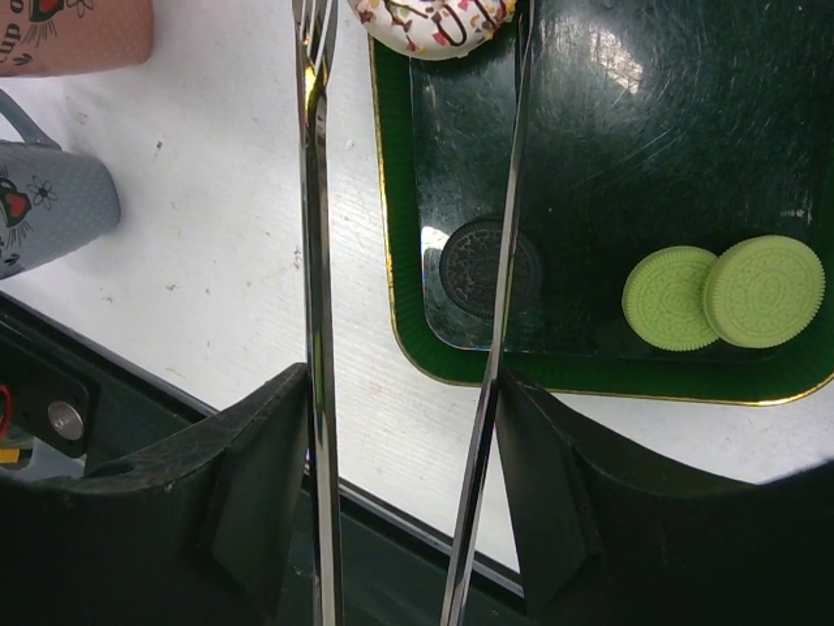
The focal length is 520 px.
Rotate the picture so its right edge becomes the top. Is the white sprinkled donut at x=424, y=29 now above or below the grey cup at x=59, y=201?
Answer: Above.
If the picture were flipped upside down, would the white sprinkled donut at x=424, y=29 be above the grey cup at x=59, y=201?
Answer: No.
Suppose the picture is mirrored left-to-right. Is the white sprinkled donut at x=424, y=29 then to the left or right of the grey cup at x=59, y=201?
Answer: Left.
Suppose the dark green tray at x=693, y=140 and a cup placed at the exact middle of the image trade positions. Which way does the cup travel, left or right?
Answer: Right.
